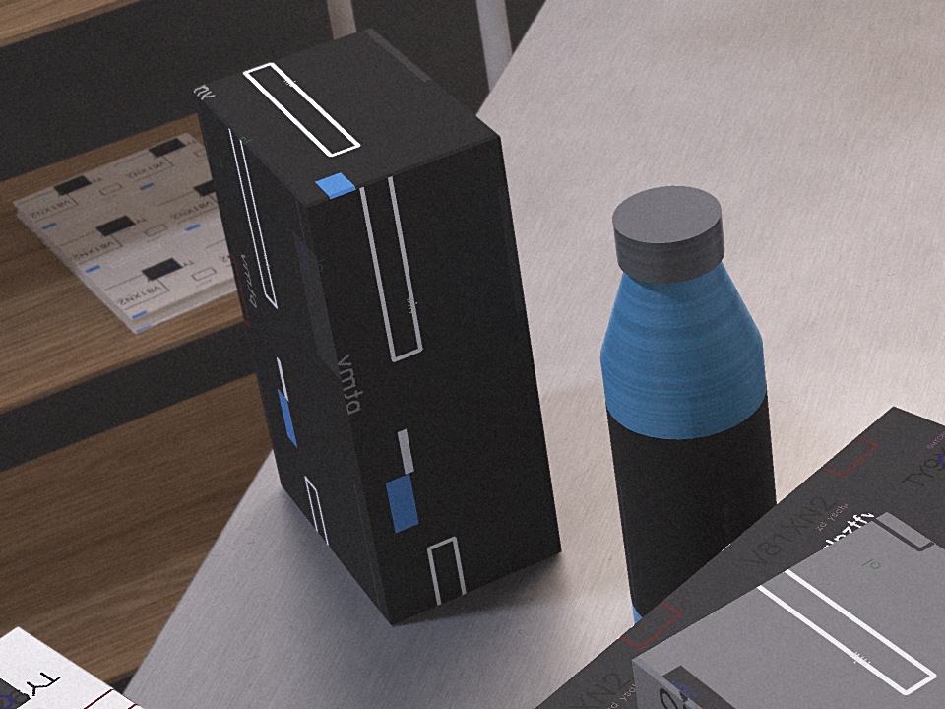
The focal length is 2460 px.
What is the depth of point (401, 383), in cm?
73.3
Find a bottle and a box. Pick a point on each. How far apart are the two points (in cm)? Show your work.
Bottle: pixel (681, 393), depth ~ 68.0 cm
Box: pixel (384, 317), depth ~ 71.9 cm
Offset across the image ~ 8.6 cm
Depth offset = 71.9 - 68.0 = 3.9 cm
Total distance = sqrt(offset across the image**2 + depth offset**2) = sqrt(8.6**2 + 3.9**2) = 9.4 cm
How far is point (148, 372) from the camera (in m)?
2.189
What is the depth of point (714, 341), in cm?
67.8
